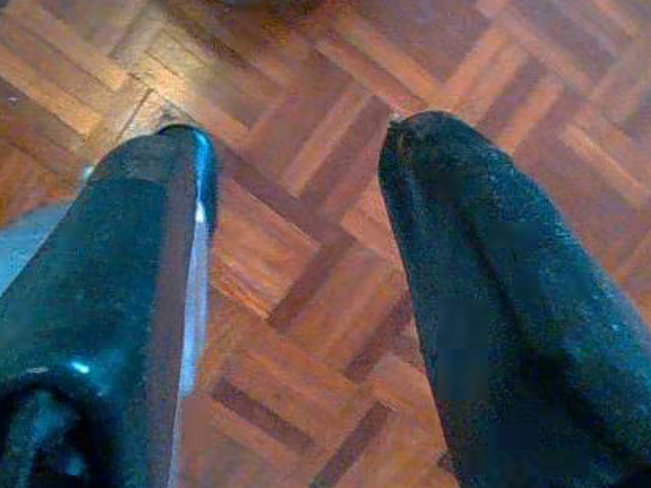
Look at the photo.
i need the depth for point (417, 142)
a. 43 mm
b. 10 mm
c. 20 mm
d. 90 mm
d

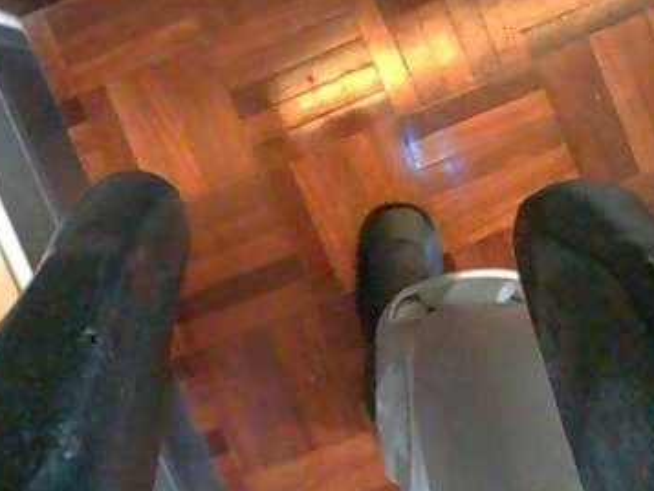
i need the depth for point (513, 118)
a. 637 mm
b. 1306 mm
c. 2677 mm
a

